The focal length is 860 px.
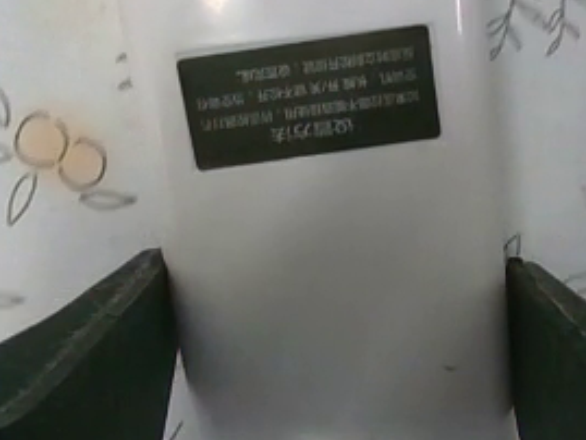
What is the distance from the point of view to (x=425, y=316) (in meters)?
0.134

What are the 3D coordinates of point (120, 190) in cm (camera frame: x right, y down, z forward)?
(-3.0, -0.5, 15.2)

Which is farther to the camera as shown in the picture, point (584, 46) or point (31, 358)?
point (584, 46)

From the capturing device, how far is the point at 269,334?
0.446ft

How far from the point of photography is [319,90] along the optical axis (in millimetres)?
126

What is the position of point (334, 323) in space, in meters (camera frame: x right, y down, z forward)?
(0.007, 0.016, 0.135)

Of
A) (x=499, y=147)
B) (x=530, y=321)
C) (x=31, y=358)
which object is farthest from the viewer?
(x=499, y=147)

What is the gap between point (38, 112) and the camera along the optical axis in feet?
0.485

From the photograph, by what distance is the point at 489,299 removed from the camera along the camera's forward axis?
134mm

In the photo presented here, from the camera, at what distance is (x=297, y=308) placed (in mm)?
135

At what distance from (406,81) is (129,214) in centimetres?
5.7

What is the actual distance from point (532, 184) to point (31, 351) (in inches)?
3.44

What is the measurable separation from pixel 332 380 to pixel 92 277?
0.049m

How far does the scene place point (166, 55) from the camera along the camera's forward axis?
0.126m

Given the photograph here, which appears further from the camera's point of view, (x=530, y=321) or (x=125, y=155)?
(x=125, y=155)

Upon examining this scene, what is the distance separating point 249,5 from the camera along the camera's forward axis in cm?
12.4

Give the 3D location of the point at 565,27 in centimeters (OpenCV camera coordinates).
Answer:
(4.5, -3.2, 13.7)

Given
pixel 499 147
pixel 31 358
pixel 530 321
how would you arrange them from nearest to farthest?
pixel 31 358 < pixel 530 321 < pixel 499 147

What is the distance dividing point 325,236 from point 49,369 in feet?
0.164

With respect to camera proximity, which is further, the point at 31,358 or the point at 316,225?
the point at 316,225

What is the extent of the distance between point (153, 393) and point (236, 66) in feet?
0.161

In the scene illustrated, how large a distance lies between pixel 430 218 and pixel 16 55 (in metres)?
0.074

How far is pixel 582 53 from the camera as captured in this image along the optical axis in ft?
0.454
